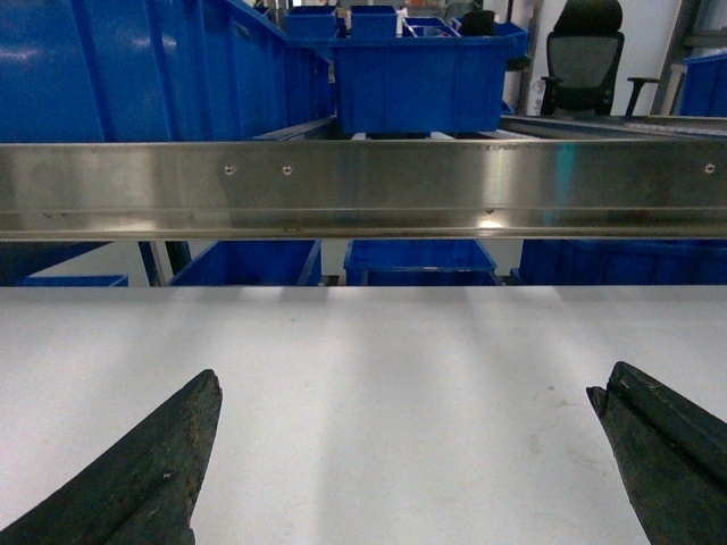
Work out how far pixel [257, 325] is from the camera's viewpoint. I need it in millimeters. Depth: 485 mm.
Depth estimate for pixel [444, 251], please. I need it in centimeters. Approximately 156.5 cm.
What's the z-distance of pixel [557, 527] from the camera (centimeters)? 29.3 cm or so.
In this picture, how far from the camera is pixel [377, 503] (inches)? About 12.1 in.
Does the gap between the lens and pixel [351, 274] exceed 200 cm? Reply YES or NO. NO.
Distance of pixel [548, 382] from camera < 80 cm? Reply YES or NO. YES.
